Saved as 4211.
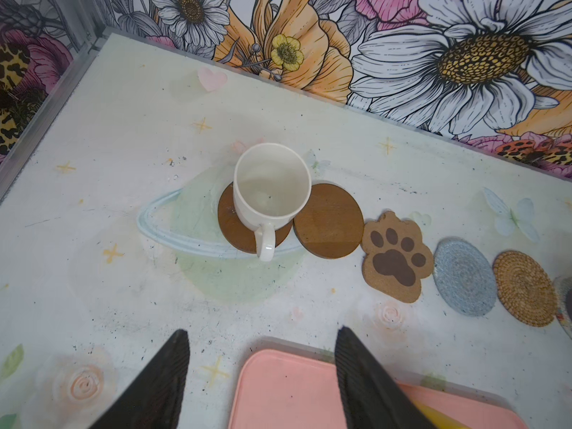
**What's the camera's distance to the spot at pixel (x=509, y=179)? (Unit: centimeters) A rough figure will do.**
50

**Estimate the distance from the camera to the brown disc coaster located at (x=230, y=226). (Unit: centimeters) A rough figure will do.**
33

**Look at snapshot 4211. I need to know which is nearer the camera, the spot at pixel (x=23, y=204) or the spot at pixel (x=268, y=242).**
spot at pixel (x=268, y=242)

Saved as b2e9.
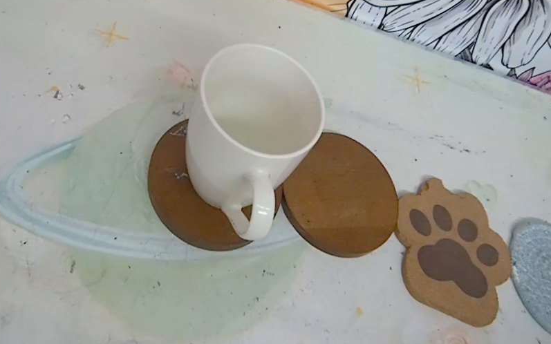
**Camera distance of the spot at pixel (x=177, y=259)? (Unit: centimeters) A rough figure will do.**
34

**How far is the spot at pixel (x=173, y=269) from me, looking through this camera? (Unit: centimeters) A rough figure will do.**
34

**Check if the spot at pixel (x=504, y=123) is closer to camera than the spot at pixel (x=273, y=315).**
no

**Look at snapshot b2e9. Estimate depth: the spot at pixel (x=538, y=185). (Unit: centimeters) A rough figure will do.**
52

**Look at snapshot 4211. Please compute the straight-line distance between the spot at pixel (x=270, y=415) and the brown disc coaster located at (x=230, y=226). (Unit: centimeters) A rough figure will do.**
21

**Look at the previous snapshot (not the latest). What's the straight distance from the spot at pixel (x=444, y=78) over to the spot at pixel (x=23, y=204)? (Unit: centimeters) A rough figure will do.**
64

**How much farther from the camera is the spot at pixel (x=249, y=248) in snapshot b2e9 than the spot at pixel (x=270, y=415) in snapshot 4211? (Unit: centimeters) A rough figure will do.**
8

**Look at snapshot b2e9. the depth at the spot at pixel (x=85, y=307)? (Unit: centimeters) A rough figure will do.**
30

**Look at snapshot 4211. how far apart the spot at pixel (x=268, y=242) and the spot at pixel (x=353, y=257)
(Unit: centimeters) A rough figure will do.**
18

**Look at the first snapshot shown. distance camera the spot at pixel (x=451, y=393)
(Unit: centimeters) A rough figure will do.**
35

